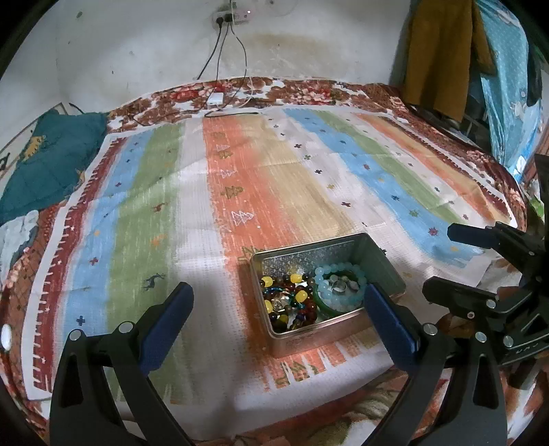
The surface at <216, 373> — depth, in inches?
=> 6.5 in
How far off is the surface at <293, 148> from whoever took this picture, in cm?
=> 50.9 cm
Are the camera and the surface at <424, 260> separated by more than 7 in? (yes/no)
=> Yes
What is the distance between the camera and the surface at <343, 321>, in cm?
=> 16.2 cm
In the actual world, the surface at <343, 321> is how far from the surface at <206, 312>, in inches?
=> 5.9 in
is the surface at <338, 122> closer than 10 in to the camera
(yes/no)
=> No
